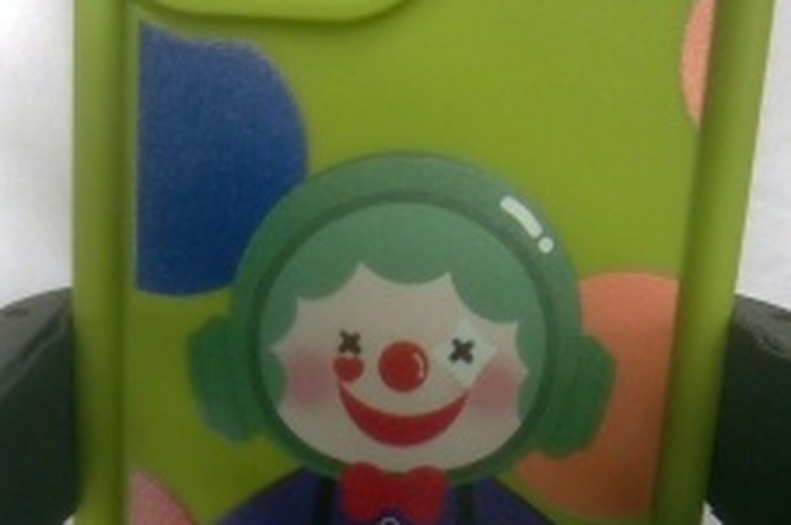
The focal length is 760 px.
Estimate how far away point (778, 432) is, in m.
0.07
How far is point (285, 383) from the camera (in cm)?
7.9
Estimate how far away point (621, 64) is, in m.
0.07
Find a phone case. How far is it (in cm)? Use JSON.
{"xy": [418, 113], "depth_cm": 7.6}
